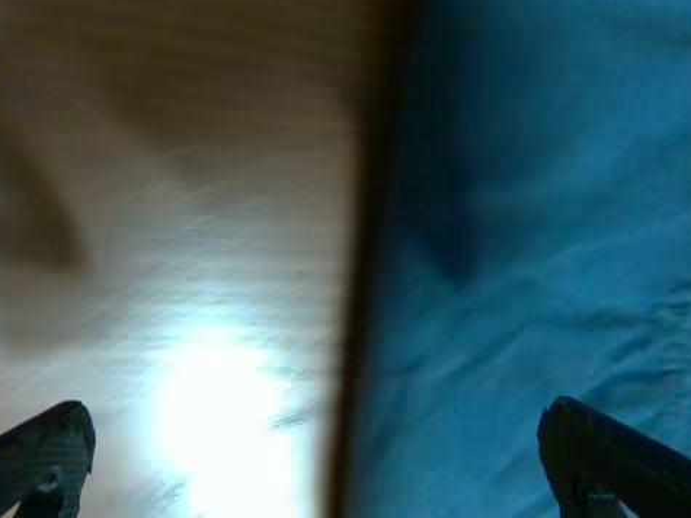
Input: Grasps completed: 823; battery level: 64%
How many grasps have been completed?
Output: A total of 823 grasps have been completed.
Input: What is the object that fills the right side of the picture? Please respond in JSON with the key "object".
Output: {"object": "blue cloth"}
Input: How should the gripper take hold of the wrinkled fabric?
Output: The gripper should pinch a raised fold of the fabric gently and lift it slowly to avoid snagging or dragging it.
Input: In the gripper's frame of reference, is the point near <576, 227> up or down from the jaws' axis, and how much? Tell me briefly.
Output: Should be 0.7 centimetres up.
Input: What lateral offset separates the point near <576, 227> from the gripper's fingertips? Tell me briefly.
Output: Close to 9.4 centimetres right.
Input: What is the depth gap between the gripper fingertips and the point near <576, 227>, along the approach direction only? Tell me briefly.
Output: About 8.6 centimetres, forward only.
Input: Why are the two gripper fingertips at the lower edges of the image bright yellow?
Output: The gripper fingertips are not yellow; they are black.
